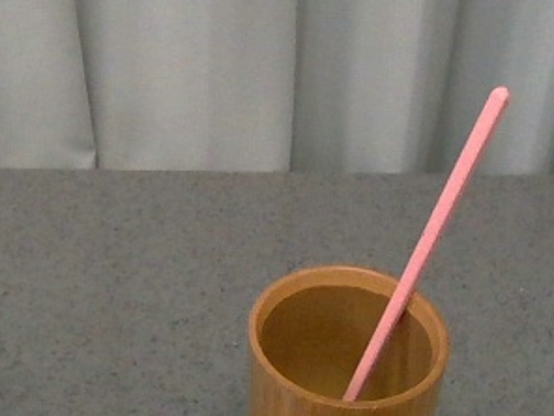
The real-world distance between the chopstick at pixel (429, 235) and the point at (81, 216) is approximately 36.0 centimetres.
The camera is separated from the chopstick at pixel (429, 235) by 30.4 centimetres.
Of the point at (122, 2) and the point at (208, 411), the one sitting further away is the point at (122, 2).
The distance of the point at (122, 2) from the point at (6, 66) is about 10.8 centimetres.
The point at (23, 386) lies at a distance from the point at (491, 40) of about 46.7 centimetres.
